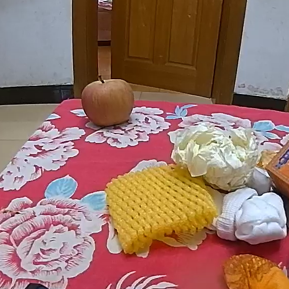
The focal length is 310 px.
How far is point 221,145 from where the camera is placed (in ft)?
0.785

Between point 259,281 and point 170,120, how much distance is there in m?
0.299

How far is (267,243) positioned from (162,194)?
3.77 inches

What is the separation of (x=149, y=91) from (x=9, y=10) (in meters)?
1.098

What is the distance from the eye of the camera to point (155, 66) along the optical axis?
2154mm

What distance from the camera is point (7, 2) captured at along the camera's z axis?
167.0cm

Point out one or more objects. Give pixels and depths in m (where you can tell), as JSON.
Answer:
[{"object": "yellow foam net", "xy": [157, 206]}, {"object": "apple", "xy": [107, 102], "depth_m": 0.397}, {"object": "white wad", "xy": [256, 214], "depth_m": 0.208}]

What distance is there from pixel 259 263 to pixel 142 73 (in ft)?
6.985

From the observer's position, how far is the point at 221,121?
1.455 ft

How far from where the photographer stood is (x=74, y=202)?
0.282 m

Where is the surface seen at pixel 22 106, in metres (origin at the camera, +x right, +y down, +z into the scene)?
(-0.812, -0.274, 1.977)

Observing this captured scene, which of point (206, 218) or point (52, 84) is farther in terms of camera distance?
point (52, 84)

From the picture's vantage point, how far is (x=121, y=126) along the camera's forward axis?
16.78 inches

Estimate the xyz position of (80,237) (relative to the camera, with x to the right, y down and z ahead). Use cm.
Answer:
(-5.3, 7.3, 24.1)

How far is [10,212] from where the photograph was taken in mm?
267

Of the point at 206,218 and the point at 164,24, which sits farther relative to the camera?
the point at 164,24

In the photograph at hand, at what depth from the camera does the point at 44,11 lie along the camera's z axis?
1698 mm

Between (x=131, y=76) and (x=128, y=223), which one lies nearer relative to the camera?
(x=128, y=223)
